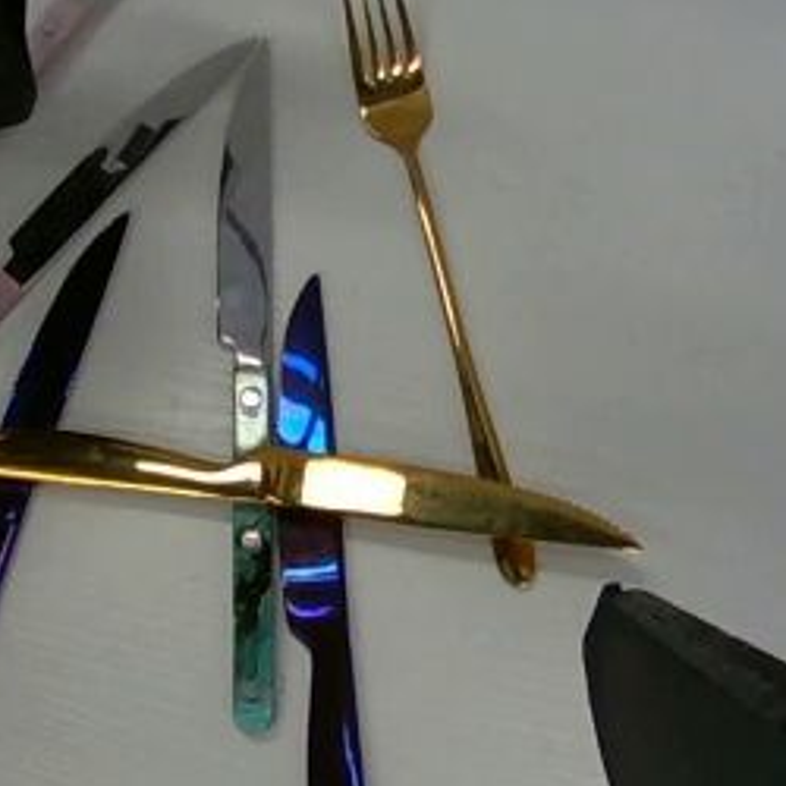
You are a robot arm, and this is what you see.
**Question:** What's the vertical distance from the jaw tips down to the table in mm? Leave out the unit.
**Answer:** 231

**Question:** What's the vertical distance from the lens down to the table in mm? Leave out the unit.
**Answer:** 379

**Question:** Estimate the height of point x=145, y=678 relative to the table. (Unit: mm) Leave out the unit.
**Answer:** 0

